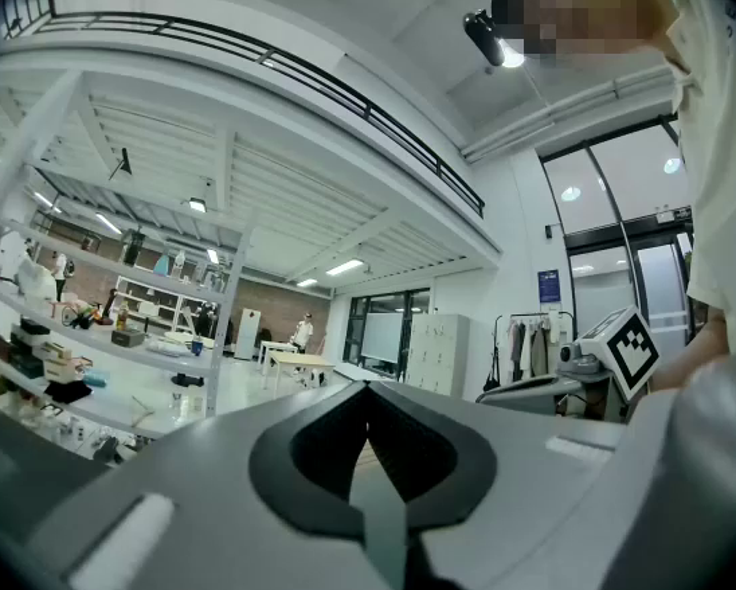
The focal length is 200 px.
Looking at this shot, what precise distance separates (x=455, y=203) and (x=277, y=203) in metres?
2.33

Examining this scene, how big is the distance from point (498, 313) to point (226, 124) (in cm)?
390.4

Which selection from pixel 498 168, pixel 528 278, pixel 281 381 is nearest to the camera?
pixel 528 278

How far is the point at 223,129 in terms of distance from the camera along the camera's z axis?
111.1 centimetres

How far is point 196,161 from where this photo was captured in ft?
5.38

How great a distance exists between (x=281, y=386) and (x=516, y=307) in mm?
4525

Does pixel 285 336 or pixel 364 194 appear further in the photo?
pixel 285 336

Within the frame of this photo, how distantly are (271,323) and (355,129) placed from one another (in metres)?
5.91

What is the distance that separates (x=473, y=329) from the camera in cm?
311.8

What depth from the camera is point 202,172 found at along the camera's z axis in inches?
71.87

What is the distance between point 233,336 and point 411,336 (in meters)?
5.14

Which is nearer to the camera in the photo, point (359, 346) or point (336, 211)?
point (336, 211)

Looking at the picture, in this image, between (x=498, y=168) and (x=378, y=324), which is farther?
(x=378, y=324)

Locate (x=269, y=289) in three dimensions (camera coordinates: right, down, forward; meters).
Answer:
(-3.113, -0.149, 6.026)

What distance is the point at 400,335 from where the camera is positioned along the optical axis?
4.74m

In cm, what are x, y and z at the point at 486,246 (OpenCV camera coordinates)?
(178.8, -71.3, 273.9)

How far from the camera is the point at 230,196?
234.2 centimetres

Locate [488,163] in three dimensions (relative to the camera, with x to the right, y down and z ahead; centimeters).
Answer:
(249.5, -269.4, 334.3)

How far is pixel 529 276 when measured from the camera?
253.7 centimetres

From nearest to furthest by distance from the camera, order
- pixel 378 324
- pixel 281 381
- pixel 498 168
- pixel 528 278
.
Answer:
pixel 528 278 → pixel 498 168 → pixel 281 381 → pixel 378 324

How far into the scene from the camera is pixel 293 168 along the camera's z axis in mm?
1848

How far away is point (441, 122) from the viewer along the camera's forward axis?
9.713 ft

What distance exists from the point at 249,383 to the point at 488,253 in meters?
4.84
